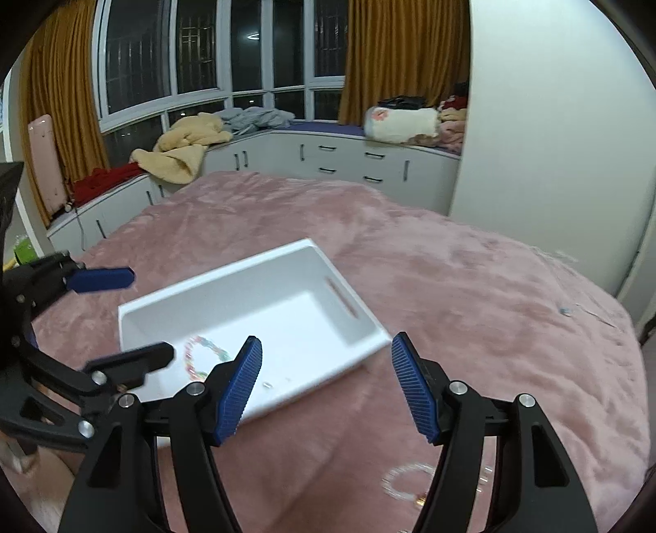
**Question:** Find the depth of pixel 114,269.
[a] 14.2 centimeters [b] 7.7 centimeters
**Answer:** [a]

**Question:** From this vantage point, how far off is pixel 159,118?
[a] 140.8 centimeters [b] 238.2 centimeters
**Answer:** [a]

**Question:** Depth ordering question: pixel 116,260 in front of pixel 370,137 relative to the camera?
[a] Yes [b] No
**Answer:** [a]

**Question:** depth check: pixel 161,331 beyond pixel 168,347?
[a] Yes [b] No
**Answer:** [a]

**Question:** Pixel 168,347 is how far from pixel 114,269?
[a] 9.3 centimeters [b] 6.6 centimeters [c] 18.6 centimeters [d] 13.1 centimeters
**Answer:** [a]

**Question:** the depth at pixel 265,351?
[a] 34.0 centimeters [b] 55.4 centimeters [c] 90.2 centimeters [d] 20.9 centimeters
**Answer:** [a]

**Question:** what is distance between pixel 265,351 and pixel 159,118
[a] 49.0 centimeters [b] 214.7 centimeters [c] 449.5 centimeters [d] 102.5 centimeters
**Answer:** [b]

